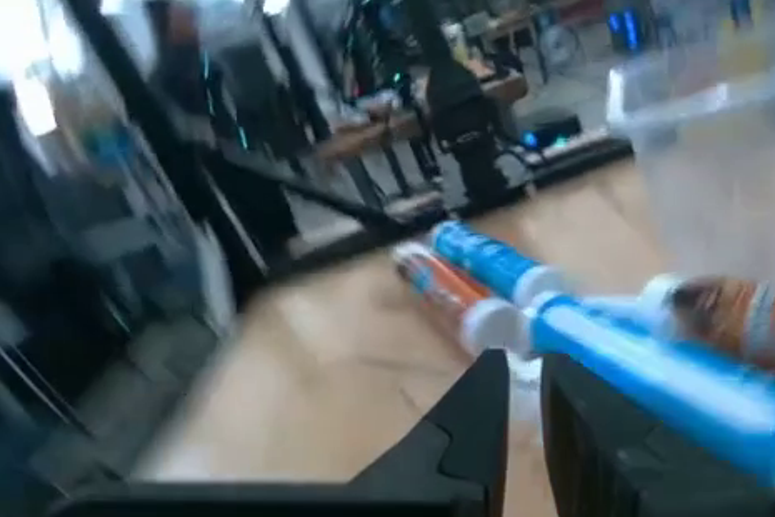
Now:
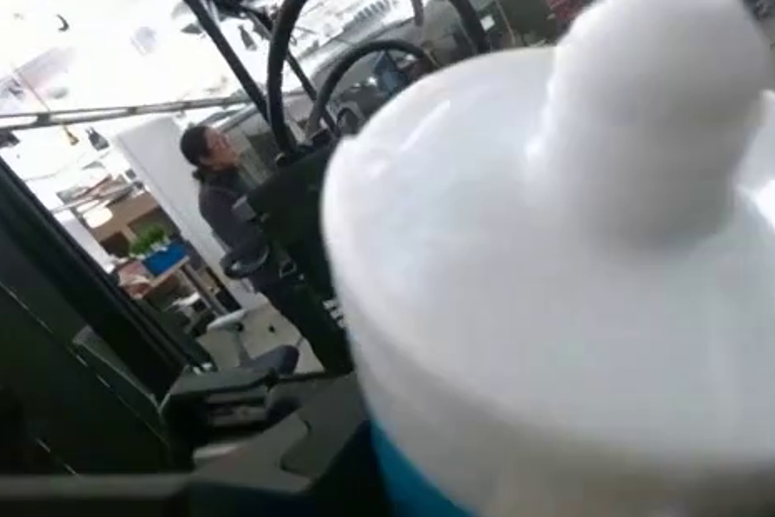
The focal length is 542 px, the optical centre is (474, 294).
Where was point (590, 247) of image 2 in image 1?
out of view
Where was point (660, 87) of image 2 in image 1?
out of view
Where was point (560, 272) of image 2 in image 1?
out of view
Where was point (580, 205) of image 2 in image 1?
out of view
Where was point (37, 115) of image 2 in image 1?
out of view
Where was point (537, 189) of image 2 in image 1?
out of view
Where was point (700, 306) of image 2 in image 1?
out of view
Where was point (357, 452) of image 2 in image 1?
on the gripper
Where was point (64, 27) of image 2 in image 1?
out of view
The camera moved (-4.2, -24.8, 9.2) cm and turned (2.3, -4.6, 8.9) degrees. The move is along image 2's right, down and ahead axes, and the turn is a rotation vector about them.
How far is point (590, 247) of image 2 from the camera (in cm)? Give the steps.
Match in image 1: out of view, so can't triangulate
Depth ≈ 6.4 cm
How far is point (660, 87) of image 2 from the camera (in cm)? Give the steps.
Match in image 1: out of view, so can't triangulate
Depth ≈ 5.3 cm
